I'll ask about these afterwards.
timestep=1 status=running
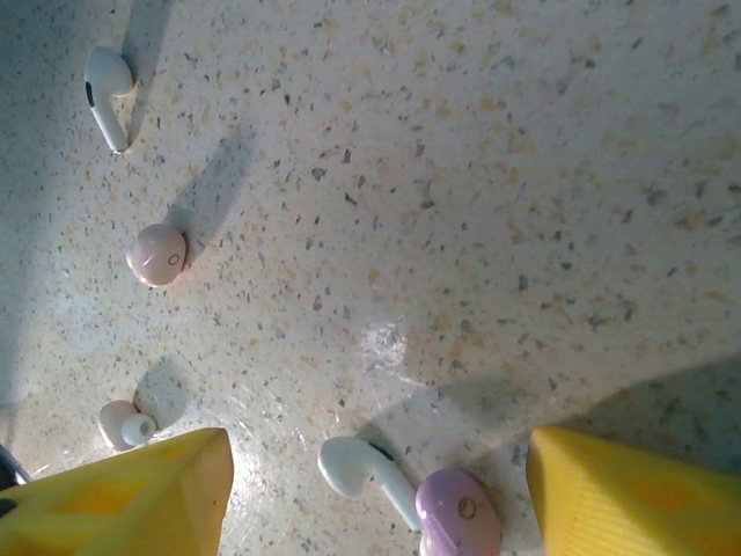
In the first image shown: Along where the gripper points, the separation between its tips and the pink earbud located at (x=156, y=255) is 2.5 in.
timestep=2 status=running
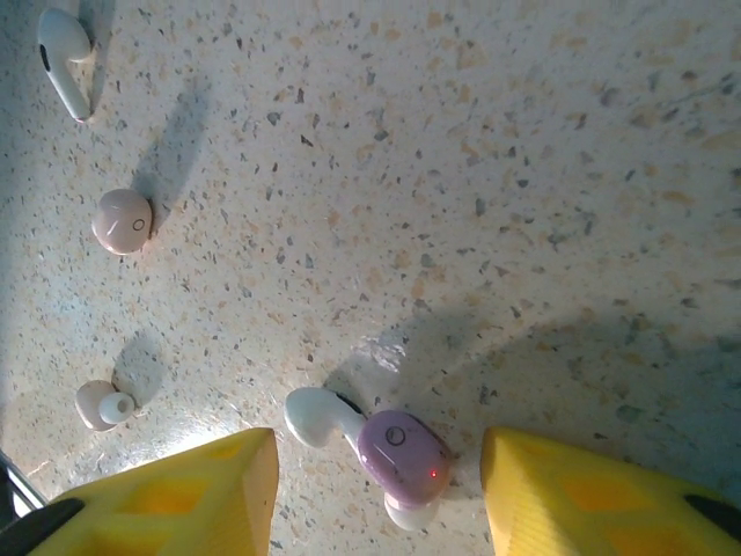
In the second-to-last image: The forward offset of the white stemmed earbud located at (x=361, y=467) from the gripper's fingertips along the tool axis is 0.6 in.
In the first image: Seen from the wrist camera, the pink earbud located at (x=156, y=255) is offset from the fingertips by 2.8 in to the left.
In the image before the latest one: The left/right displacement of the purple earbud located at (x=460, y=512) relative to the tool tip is 0.7 in to the right.
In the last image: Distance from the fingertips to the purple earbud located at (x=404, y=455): 0.3 in.
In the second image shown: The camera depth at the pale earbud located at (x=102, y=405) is 6.9 in.
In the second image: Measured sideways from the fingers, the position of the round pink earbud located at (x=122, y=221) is 3.1 in to the left.
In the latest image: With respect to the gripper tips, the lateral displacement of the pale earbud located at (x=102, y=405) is 4.2 in to the left.
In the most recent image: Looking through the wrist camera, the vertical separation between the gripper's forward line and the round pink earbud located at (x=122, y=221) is 1.1 in up.
